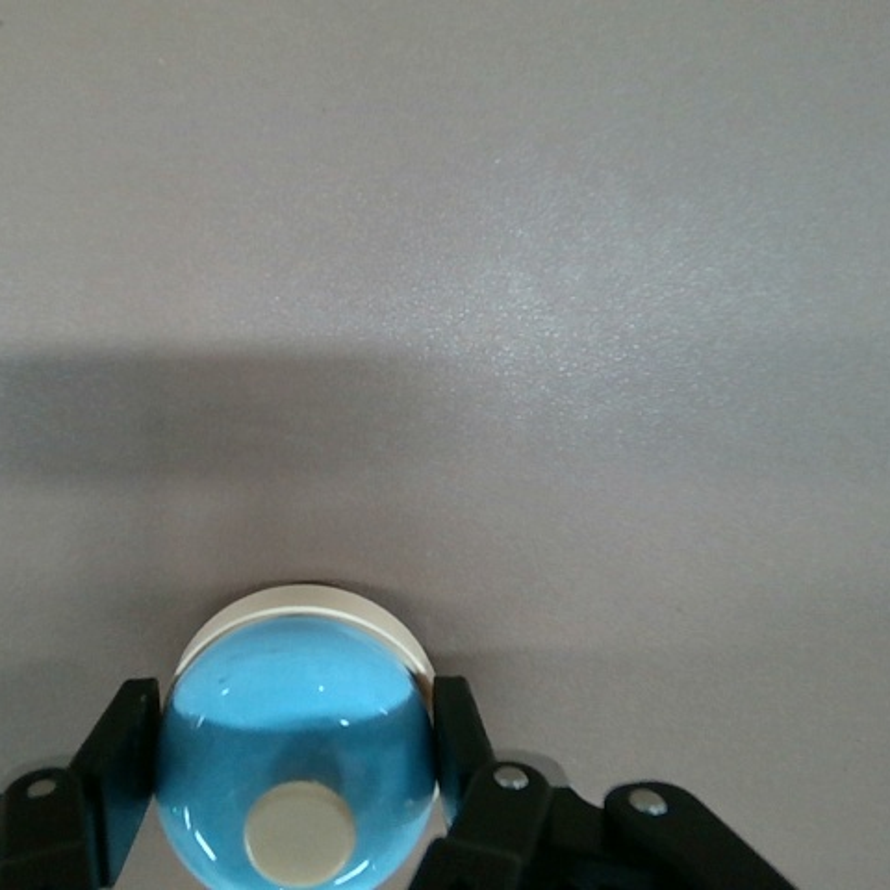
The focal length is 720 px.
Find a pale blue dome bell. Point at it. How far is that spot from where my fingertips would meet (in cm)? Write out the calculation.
Where the fingertips would meet: at (294, 709), depth ≈ 16.4 cm
Pale blue dome bell: at (293, 768), depth ≈ 12.8 cm
Ahead = object depth - fingertip depth = 12.8 - 16.4 = -3.6 cm
Right of the fingertips ≈ 0.2 cm
Down from the fingertips ≈ -0.2 cm
Distance = √(ahead² + right² + down²) = √((-3.6)² + 0.2² + (-0.2)²) = 3.6 cm
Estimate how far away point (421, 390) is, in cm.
16.1
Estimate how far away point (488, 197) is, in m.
0.16
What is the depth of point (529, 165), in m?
0.15
